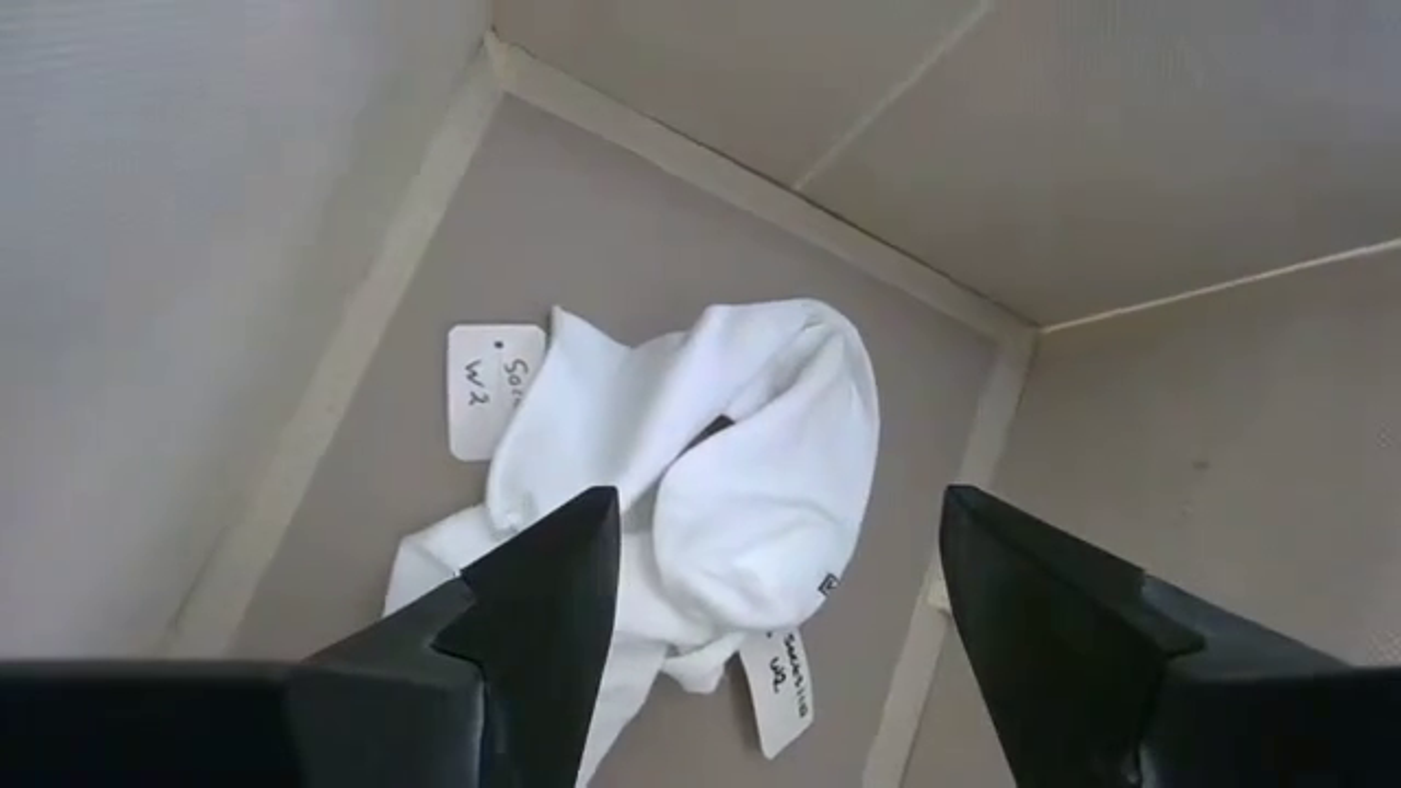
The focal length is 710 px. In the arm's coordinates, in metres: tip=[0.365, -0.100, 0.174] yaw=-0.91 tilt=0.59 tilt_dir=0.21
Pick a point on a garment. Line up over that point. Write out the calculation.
Garment: pixel (740, 502)
Spot straight below the gripper: (611, 516)
Gap right in the image ≈ 0.047 m
Gap up in the image ≈ 0.005 m
Image right, in the arm's axes = (cos(yaw), sin(yaw)) = (cos(-0.91), sin(-0.91)) = (0.614, -0.790)
Image up, in the arm's axes = (-sin(yaw), cos(yaw)) = (0.790, 0.614)
Move = gap right * image right + gap up * image up = 0.047 * (0.614, -0.790) + 0.005 * (0.790, 0.614) = (0.033, -0.034) m
Goal = tip + move = (0.365, -0.100) + (0.033, -0.034) = (0.398, -0.134) m
Length of the move = sqrt(0.033^2 + (-0.034)^2) = 0.047 m
Lined up before moving (within 0.02 m)? 0.047 >= 0.02, so no
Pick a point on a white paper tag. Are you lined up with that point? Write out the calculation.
White paper tag: pixel (493, 351)
Spot straight below the gripper: (611, 516)
Gap right in the image ≈ -0.046 m
Gap up in the image ≈ 0.061 m
Image right, in the arm's axes = (cos(yaw), sin(yaw)) = (cos(-0.91), sin(-0.91)) = (0.614, -0.790)
Image up, in the arm's axes = (-sin(yaw), cos(yaw)) = (0.790, 0.614)
Move = gap right * image right + gap up * image up = -0.046 * (0.614, -0.790) + 0.061 * (0.790, 0.614) = (0.020, 0.074) m
Goal = tip + move = (0.365, -0.100) + (0.020, 0.074) = (0.385, -0.026) m
Length of the move = sqrt(0.020^2 + 0.074^2) = 0.077 m
Lined up (within 0.02 m)? 0.077 >= 0.02, so no
